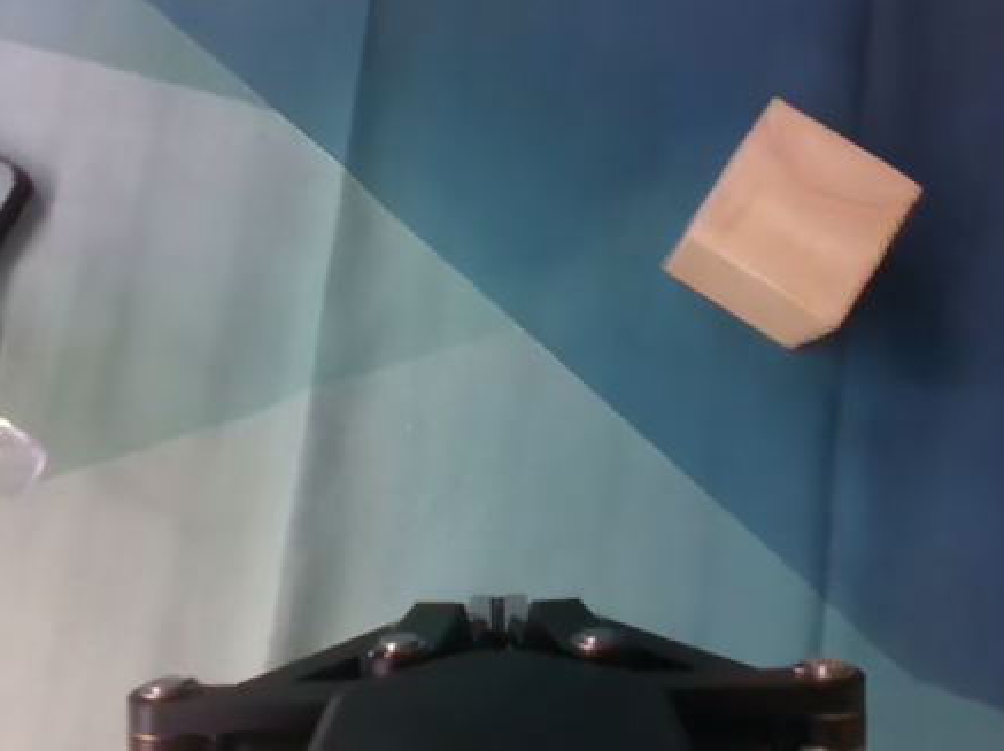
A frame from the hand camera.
the tan wooden cube at (793, 223) physical width: 0.062 m
dist the cup rack at (14, 182) to the tan wooden cube at (793, 223): 0.297 m
distance camera to the cup rack at (14, 182): 0.408 m
